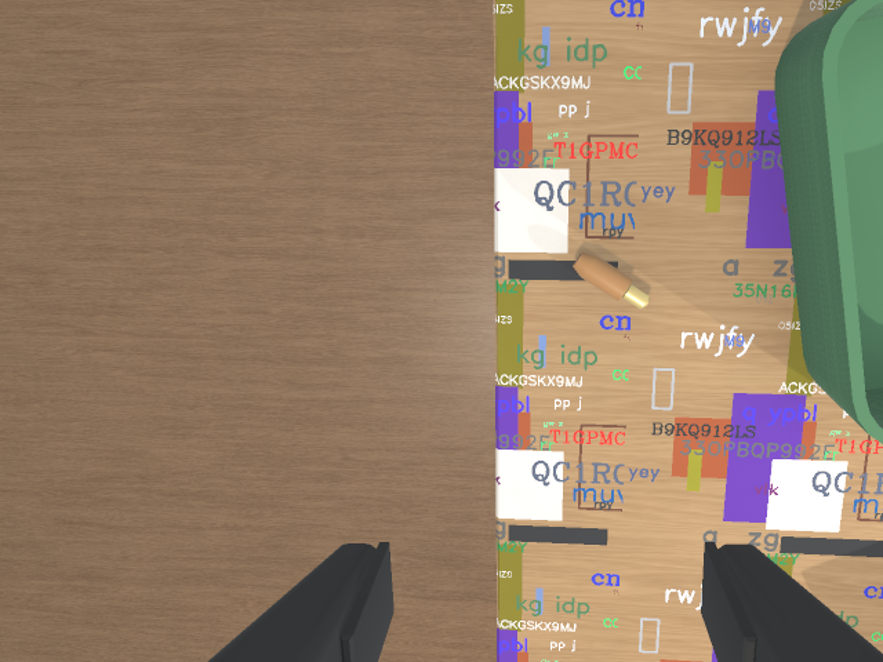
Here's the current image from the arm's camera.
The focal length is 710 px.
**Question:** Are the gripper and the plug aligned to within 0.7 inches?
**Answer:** No.

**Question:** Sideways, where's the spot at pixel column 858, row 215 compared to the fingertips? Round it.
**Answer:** Laterally, the spot at pixel column 858, row 215 lies away from the gripper tips by 6 inches right.

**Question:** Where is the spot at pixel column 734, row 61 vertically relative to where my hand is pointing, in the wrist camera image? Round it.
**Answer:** According to the wrist camera, the spot at pixel column 734, row 61 sits relative to the claw's center line at 4 inches up.

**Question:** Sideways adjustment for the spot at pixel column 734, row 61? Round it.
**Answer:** To line the gripper up with the spot at pixel column 734, row 61, it needs to move 4 inches right.

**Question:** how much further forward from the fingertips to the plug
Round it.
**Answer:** Along where the gripper points, the separation between its tips and the plug is 11 inches.

